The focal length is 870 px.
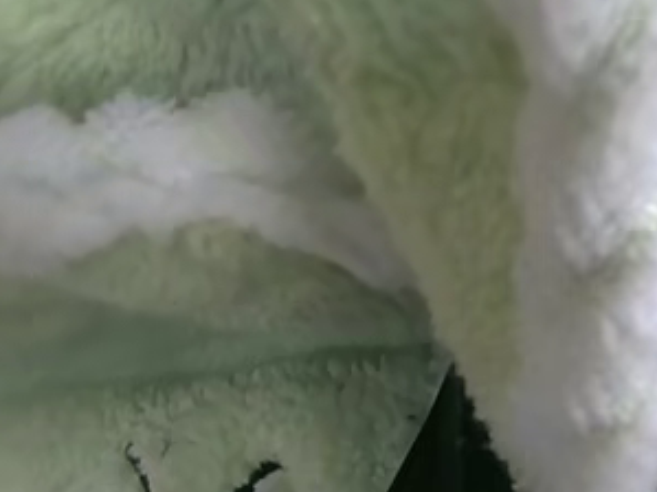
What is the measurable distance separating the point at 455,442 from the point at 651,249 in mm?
21

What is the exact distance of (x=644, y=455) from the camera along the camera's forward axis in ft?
0.20

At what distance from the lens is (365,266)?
0.09 m

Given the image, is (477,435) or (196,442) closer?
(477,435)

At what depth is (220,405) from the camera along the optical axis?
0.10 m

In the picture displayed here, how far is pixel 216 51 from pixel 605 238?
0.05m

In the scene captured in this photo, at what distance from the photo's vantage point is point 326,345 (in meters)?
0.09

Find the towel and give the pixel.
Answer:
[190, 176]

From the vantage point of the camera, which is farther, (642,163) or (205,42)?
(205,42)

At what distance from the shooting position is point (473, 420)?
0.07m

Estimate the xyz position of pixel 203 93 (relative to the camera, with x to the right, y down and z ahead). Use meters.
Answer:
(-0.012, -0.015, 0.090)

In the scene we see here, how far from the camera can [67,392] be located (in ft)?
0.37

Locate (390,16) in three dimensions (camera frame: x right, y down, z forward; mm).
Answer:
(5, -18, 67)

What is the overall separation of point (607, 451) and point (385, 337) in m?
0.03

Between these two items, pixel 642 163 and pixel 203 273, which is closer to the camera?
pixel 642 163

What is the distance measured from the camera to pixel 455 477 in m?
0.06

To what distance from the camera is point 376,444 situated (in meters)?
0.09
